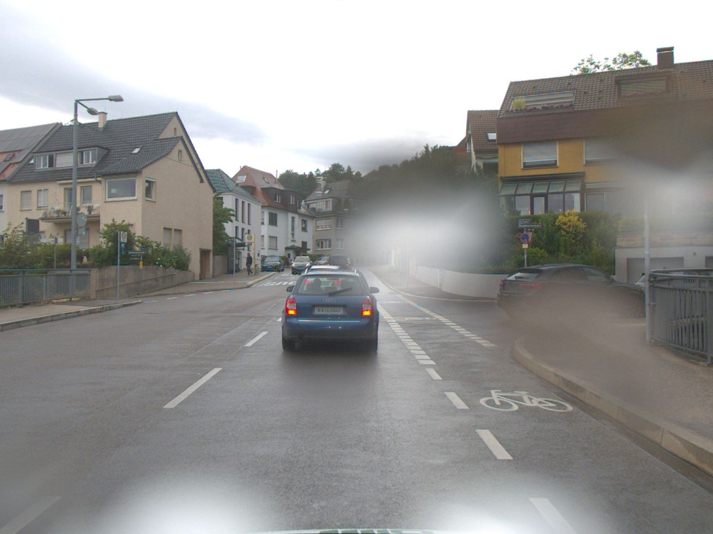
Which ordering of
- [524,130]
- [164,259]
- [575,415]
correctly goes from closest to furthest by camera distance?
[575,415]
[524,130]
[164,259]

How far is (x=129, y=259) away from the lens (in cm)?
4364

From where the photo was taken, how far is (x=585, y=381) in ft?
29.5

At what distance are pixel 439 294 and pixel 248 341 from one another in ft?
73.5

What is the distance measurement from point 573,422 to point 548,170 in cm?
3437

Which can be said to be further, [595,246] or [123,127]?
[123,127]

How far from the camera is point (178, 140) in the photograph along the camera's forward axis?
50.9m

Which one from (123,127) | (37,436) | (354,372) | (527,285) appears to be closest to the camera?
(37,436)

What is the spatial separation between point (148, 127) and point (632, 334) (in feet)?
151

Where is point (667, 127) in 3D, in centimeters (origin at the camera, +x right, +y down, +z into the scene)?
(1609, -690, 3762)

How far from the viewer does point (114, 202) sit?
47859 millimetres

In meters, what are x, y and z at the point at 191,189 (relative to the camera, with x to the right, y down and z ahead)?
(-11.94, -5.34, 51.92)

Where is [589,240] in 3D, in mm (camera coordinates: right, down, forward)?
(11329, -1255, 35212)

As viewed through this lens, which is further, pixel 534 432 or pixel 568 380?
pixel 568 380

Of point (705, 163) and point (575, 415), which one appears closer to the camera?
point (575, 415)

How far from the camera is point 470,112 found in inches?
2451

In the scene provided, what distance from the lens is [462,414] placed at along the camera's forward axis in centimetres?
779

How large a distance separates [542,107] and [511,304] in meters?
23.3

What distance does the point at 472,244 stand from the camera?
120 ft

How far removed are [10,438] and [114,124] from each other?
5368cm

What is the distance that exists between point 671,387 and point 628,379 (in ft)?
1.85

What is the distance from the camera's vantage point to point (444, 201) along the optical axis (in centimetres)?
3800

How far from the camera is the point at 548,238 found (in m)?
35.8
